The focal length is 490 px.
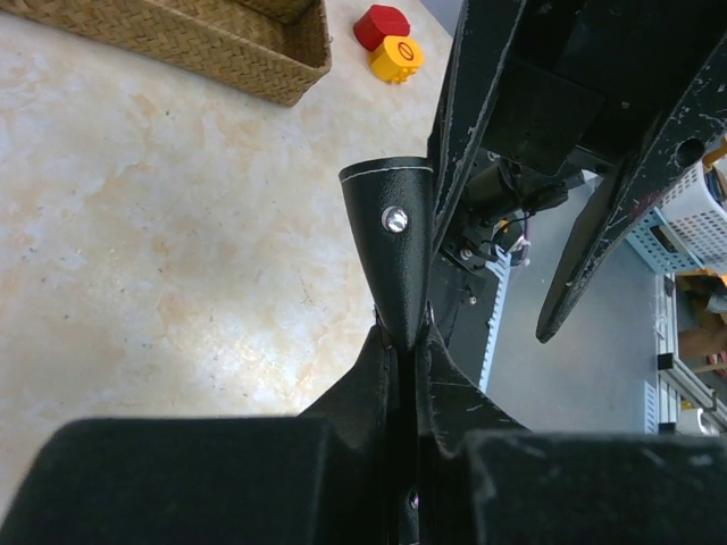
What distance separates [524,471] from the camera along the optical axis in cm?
3.1

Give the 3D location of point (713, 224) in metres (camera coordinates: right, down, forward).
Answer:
(0.556, -0.077, 0.726)

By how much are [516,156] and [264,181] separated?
0.27 meters

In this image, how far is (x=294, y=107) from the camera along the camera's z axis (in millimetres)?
477

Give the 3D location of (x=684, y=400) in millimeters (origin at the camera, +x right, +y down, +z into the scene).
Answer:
(557, 223, 800)

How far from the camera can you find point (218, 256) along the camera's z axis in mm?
387

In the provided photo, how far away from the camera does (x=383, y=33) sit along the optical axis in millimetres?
547

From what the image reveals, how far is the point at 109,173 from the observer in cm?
35.7

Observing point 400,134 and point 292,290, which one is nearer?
point 292,290

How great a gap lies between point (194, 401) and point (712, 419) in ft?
2.94

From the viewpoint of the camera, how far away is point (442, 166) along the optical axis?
0.17 m

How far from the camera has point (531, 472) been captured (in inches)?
1.21

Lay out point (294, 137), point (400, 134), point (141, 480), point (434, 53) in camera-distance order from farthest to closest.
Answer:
point (434, 53)
point (400, 134)
point (294, 137)
point (141, 480)

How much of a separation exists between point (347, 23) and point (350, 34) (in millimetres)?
15

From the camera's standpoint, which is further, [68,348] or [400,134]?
[400,134]

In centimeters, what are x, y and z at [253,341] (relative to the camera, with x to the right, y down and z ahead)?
(-8.3, 5.2, 38.3)

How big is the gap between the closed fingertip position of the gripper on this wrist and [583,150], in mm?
112

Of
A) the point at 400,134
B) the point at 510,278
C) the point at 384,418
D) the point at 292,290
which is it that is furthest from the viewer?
the point at 510,278

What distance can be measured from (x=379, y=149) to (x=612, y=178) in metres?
0.39

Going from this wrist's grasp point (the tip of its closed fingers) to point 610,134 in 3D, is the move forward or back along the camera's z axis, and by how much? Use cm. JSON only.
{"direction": "forward", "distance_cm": 3.2}

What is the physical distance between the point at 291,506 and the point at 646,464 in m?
0.02

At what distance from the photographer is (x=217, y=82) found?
433mm

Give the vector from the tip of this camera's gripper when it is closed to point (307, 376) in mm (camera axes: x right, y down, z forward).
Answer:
(-58, 65, 253)

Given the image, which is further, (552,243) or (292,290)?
(552,243)

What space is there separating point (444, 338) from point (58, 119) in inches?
14.46

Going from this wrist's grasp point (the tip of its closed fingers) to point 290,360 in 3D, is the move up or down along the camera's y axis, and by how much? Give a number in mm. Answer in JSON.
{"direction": "down", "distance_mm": 51}

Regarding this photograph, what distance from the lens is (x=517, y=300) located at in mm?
594
